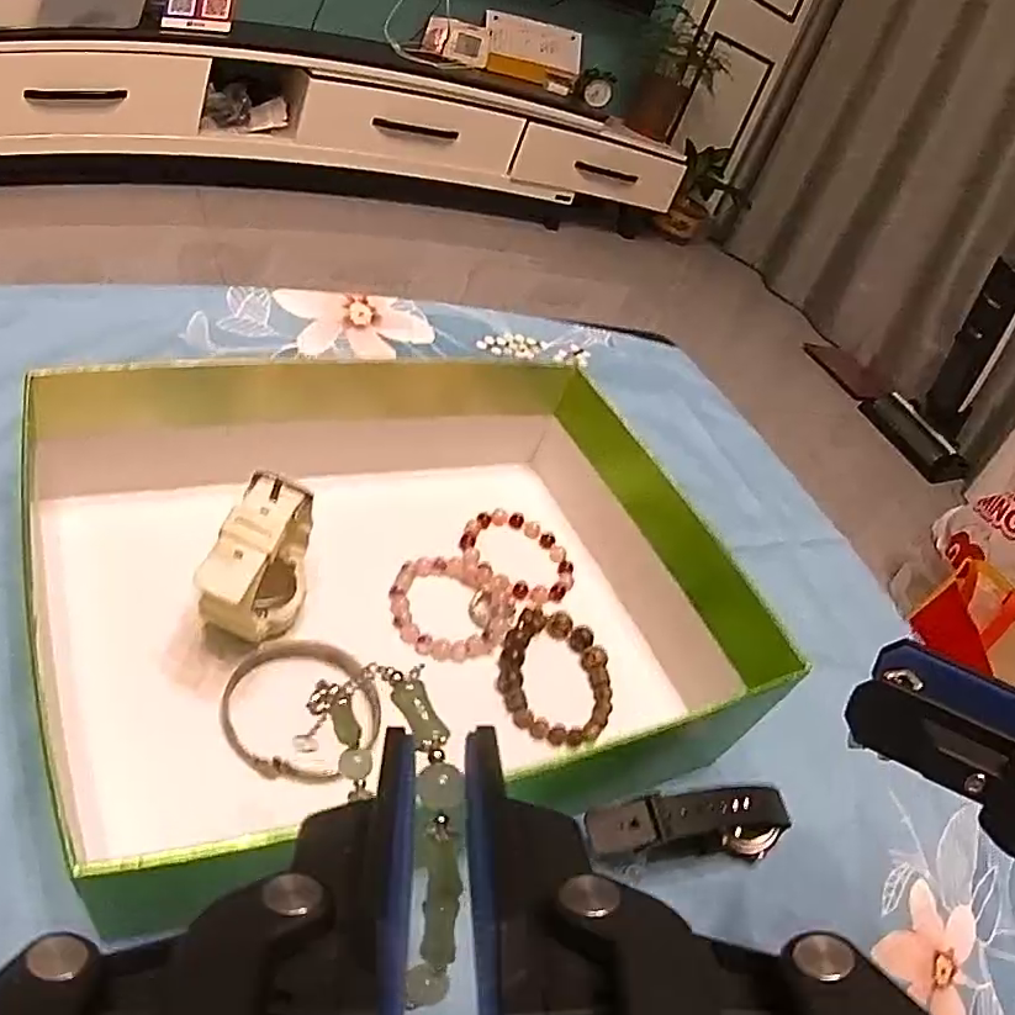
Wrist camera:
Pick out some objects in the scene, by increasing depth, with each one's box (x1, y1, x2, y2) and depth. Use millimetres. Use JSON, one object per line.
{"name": "cream wristwatch", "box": [195, 471, 312, 644], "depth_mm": 253}
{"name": "black wristwatch", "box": [585, 786, 792, 863], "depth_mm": 270}
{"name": "green cardboard box", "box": [22, 360, 807, 939], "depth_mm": 324}
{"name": "brown bead bracelet", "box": [497, 607, 613, 747], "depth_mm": 343}
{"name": "pink bead bracelet", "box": [388, 556, 514, 661], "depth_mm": 347}

